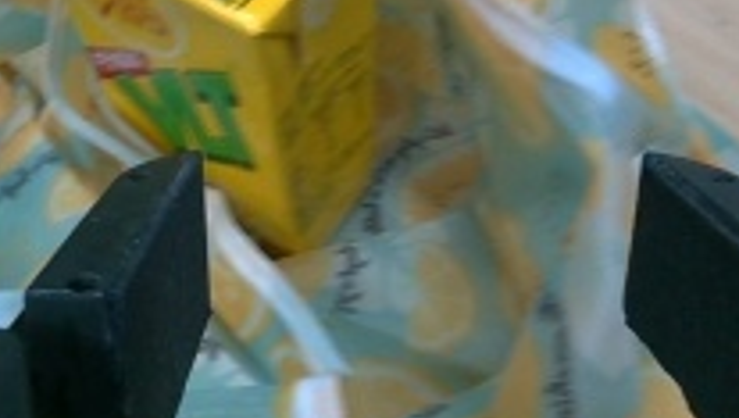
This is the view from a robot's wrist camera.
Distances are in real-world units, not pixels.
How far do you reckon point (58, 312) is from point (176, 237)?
around 2.2 centimetres
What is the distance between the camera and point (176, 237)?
around 9.0 centimetres
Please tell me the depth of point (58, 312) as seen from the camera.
around 6.9 centimetres
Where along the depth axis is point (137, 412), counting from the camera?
around 7.5 centimetres
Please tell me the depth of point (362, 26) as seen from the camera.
around 18.1 centimetres
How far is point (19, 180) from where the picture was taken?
around 21.2 centimetres
